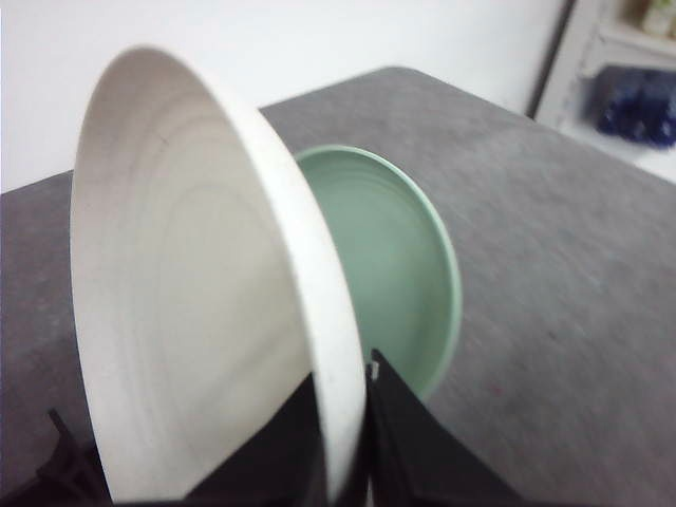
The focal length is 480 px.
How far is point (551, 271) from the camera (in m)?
0.523
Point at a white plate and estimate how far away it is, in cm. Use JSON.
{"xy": [212, 298], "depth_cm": 17.7}
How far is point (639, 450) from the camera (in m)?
0.379
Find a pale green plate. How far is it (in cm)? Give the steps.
Pixel: (388, 231)
Opposite edges: (355, 148), (436, 384)
Apparent size = √((436 - 355)² + (384 - 148)²) = 250 px
Real size ≈ 16.1 cm
Depth = focal length · real size / apparent size = 480 · 16.1 / 250 = 30.9 cm
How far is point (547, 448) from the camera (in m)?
0.376
